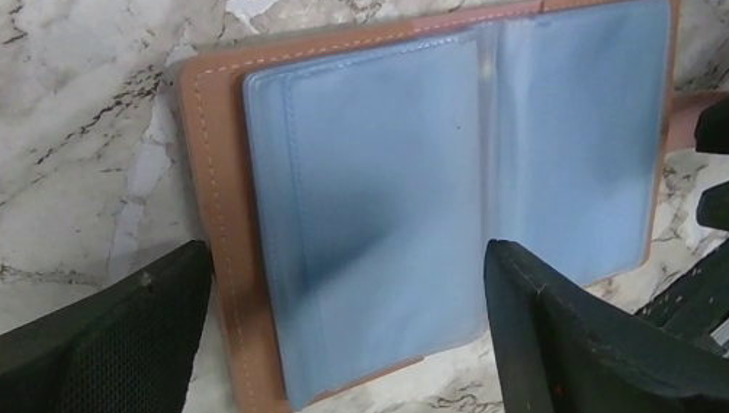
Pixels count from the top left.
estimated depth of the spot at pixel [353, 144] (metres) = 0.15
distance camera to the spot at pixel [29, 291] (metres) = 0.14
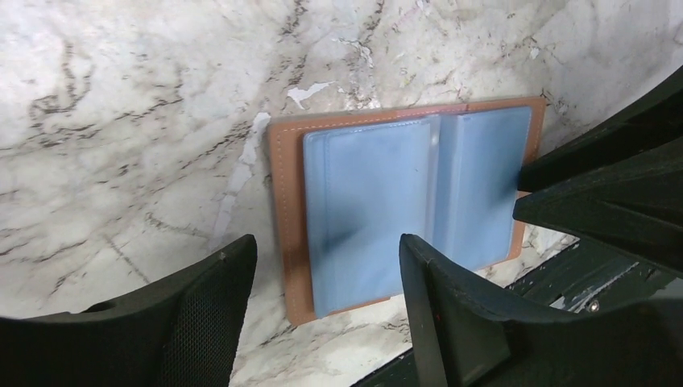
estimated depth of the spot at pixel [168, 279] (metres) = 0.09
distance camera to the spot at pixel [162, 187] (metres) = 0.14
